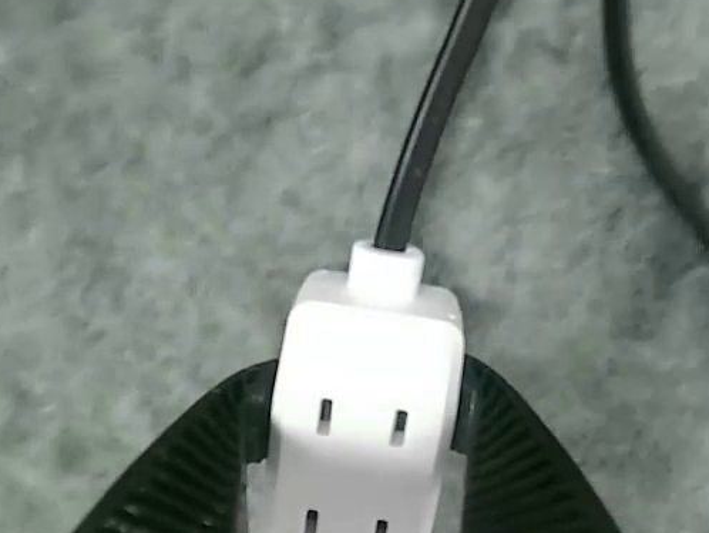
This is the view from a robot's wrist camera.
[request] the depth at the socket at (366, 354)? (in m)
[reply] around 0.106 m
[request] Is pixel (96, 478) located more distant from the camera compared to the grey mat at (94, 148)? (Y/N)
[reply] Y
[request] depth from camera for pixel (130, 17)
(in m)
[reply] around 0.105 m
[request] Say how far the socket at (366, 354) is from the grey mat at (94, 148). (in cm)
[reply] around 5.9 cm
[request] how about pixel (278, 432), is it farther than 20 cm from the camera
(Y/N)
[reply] N
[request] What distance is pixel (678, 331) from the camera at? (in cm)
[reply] around 12.3 cm
